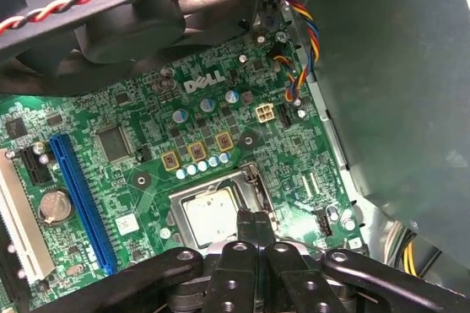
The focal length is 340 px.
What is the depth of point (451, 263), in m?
0.24
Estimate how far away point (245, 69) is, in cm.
22.0
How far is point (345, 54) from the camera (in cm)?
16.5
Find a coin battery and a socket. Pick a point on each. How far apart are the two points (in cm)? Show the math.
Coin battery: pixel (54, 206), depth ≈ 21.4 cm
Socket: pixel (214, 209), depth ≈ 21.7 cm
Offset across the image ≈ 10.4 cm
Depth offset = 21.7 - 21.4 = 0.3 cm
Distance = sqrt(offset across the image^2 + depth offset^2) = sqrt(10.4^2 + 0.3^2) = 10.4 cm
